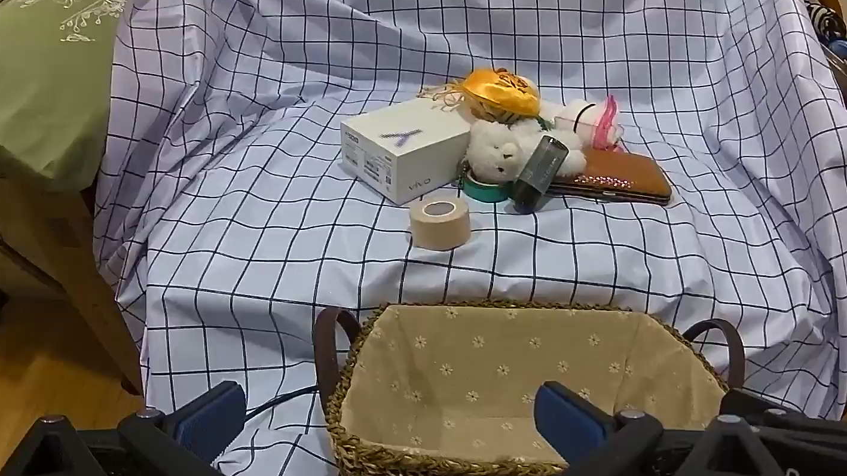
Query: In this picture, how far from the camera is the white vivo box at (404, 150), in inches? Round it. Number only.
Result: 15
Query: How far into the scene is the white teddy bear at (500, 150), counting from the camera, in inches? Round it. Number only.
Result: 15
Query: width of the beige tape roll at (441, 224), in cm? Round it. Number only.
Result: 5
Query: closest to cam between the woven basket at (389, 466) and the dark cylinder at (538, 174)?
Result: woven basket
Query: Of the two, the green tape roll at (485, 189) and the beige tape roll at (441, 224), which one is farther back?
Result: green tape roll
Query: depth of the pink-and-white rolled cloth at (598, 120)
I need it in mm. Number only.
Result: 441
